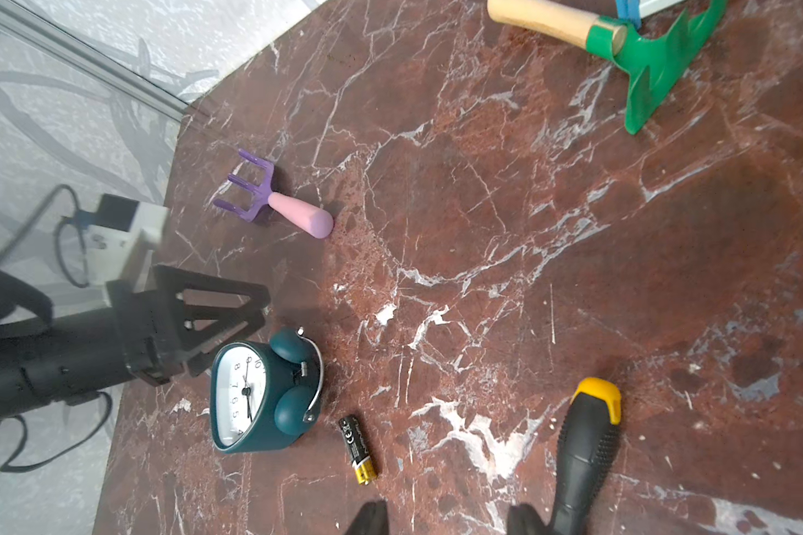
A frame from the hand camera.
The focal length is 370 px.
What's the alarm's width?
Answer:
0.100 m
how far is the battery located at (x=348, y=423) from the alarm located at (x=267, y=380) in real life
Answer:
0.071 m
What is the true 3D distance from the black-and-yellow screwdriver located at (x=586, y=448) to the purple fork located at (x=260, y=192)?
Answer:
0.425 m
